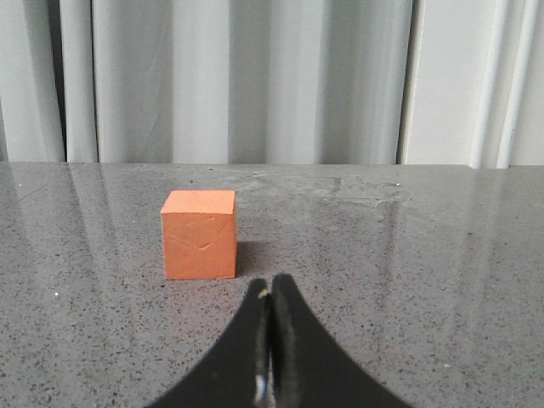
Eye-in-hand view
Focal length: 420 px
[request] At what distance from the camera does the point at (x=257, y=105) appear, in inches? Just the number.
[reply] 28.3
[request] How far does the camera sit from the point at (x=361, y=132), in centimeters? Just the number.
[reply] 73.2
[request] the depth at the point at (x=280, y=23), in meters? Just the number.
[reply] 0.670
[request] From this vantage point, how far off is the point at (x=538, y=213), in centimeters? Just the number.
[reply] 52.2
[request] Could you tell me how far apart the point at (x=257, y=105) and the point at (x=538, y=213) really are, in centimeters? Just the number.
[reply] 44.1
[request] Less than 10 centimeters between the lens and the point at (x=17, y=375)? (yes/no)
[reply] No.
